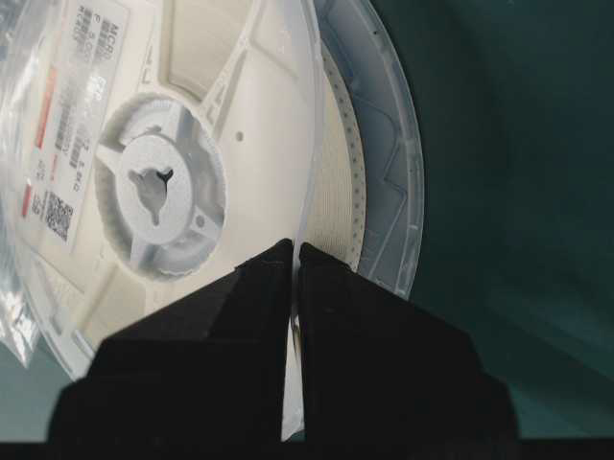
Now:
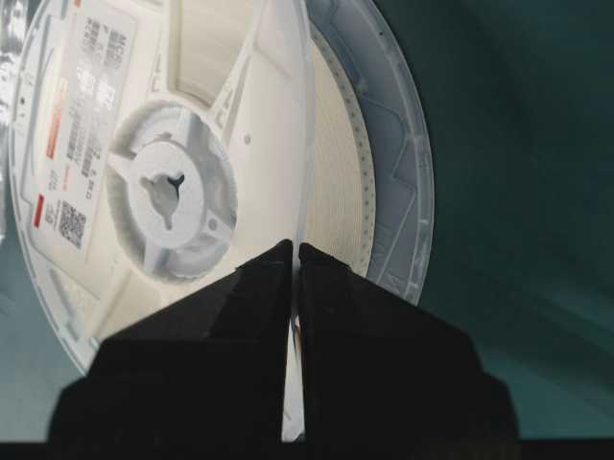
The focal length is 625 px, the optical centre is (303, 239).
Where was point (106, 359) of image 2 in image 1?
on the gripper
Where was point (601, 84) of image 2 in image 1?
out of view
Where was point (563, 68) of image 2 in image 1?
out of view
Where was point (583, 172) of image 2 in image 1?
out of view
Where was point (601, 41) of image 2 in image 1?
out of view
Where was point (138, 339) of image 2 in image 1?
on the gripper
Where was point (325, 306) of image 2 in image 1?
on the gripper
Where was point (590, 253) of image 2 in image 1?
out of view
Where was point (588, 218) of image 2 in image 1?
out of view
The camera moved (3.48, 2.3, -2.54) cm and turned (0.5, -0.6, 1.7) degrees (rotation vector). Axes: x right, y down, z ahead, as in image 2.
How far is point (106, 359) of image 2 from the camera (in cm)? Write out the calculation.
Same point in image 1: it moves with the camera, so can't triangulate
Depth by eye: about 8.3 cm
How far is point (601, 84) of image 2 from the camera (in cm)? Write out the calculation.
Same point in image 1: out of view, so can't triangulate
Depth by eye: about 12.2 cm
